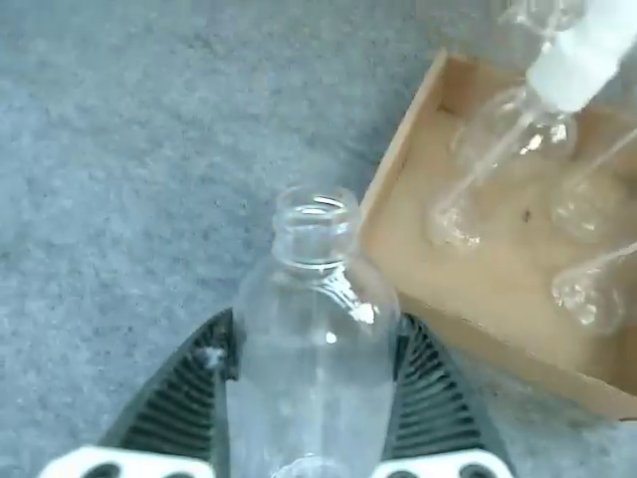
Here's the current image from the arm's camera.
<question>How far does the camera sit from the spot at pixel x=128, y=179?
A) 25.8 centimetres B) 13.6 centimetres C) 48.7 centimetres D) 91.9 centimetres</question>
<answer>A</answer>
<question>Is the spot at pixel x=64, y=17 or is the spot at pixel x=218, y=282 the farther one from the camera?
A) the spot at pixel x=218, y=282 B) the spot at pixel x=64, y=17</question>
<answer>B</answer>
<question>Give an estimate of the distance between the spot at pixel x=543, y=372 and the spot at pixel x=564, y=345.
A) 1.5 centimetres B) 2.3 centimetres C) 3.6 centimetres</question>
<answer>C</answer>
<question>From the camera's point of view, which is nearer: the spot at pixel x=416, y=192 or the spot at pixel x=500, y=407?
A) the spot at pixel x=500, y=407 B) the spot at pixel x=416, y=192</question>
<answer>A</answer>
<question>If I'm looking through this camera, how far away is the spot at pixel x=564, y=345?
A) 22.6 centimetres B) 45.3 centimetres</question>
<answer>A</answer>
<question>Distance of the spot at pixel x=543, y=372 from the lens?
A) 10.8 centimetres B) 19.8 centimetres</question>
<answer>B</answer>
